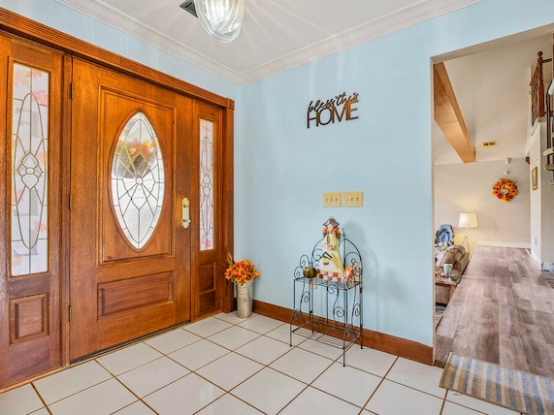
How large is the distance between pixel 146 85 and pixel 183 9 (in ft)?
2.30

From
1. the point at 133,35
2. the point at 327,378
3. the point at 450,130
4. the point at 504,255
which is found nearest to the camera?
the point at 327,378

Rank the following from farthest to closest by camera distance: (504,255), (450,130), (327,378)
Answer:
(504,255) → (450,130) → (327,378)

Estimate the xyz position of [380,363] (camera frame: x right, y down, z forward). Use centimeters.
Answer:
(75, 112, 205)

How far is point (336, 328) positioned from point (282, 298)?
0.64 metres

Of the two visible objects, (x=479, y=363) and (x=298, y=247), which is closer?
(x=479, y=363)

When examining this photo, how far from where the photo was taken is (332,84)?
2.56m

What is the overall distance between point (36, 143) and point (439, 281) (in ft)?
13.9

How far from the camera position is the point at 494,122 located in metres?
6.72

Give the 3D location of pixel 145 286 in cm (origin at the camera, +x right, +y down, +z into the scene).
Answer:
(-110, 66, 248)

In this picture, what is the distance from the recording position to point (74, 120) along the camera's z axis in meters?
2.10

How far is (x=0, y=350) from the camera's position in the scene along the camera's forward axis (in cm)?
179

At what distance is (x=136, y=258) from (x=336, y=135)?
1.97 metres

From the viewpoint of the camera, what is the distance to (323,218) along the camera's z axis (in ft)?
8.52

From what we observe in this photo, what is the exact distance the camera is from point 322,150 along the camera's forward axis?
2606 mm

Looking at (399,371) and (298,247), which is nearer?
(399,371)

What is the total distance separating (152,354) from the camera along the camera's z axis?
2.23m

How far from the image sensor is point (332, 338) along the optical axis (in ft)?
8.09

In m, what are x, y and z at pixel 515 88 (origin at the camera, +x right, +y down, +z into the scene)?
(4.85, -2.41, 5.68)

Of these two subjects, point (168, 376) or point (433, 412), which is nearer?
point (433, 412)

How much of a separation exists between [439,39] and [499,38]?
0.36m

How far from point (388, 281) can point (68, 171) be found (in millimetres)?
2475

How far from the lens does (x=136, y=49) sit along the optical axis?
2.39m
